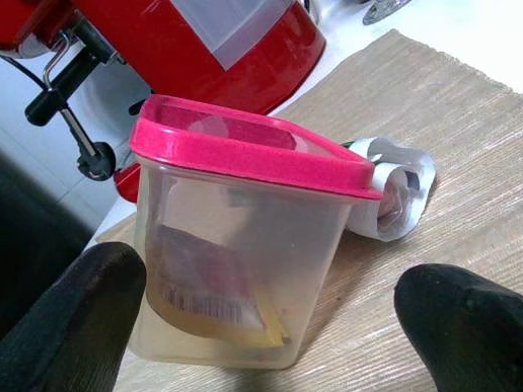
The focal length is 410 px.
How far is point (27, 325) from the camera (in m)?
0.064
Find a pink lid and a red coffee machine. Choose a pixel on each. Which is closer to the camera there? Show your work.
Pink lid: at (184, 134), depth ≈ 9.7 cm
Red coffee machine: at (240, 55), depth ≈ 34.9 cm
Compare the depths: 9.7 < 34.9
Closer: pink lid
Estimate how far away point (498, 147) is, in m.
0.128
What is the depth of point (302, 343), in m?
0.125
